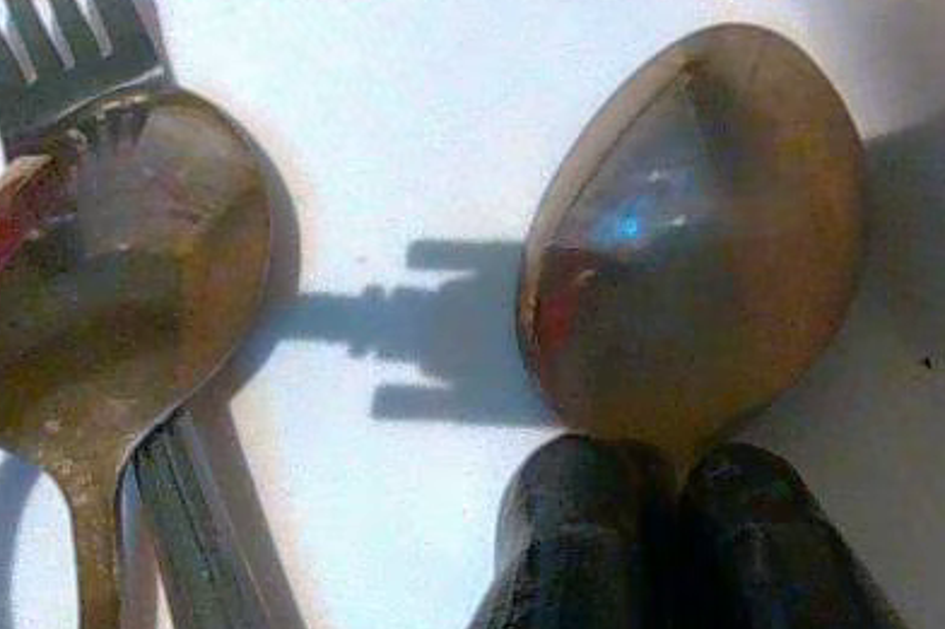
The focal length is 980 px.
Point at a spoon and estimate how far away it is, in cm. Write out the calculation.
Position in the image: (688, 280)
Edge pixels: (546, 394), (841, 100)
Size in the image = √((841 - 546)² + (394 - 100)²) = 416 px
Actual size ≈ 4.6 cm
Depth = focal length · actual size / size in the image = 980 · 4.6 / 416 = 10.8 cm
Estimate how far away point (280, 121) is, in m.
0.129
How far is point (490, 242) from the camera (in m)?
0.117
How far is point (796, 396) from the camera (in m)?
0.106
